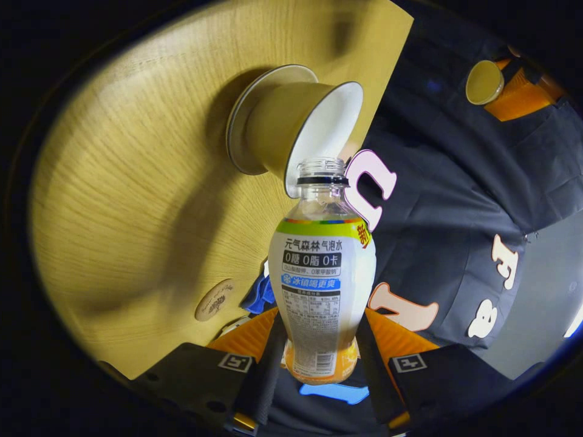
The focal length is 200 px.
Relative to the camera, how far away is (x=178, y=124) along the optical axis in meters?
0.088

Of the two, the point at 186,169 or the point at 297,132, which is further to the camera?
the point at 186,169

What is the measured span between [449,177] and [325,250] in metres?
1.038

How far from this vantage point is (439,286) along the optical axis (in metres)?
0.586

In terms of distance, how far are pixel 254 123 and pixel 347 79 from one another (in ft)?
0.718

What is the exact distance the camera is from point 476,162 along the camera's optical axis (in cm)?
61.0

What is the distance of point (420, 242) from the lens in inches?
26.39

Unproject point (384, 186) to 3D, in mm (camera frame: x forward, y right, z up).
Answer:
(762, 395, 161)

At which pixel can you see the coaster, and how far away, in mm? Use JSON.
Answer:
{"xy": [214, 300], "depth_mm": 257}

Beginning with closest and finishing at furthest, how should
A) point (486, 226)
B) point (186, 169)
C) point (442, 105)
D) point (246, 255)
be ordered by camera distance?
1. point (186, 169)
2. point (246, 255)
3. point (442, 105)
4. point (486, 226)

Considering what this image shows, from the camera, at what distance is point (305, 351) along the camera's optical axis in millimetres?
103

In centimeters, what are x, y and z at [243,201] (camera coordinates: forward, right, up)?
(20.6, -5.3, 2.0)

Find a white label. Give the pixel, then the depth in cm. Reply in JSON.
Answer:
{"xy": [320, 273], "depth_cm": 8.4}

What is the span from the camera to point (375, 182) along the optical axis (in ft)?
2.519

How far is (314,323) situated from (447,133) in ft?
3.368

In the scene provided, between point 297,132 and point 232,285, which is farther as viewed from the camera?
point 232,285

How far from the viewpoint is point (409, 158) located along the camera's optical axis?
78.7 cm

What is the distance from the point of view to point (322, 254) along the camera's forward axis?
0.280 ft

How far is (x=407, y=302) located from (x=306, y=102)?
78.0 cm

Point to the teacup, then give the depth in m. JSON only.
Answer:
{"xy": [293, 125], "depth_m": 0.097}
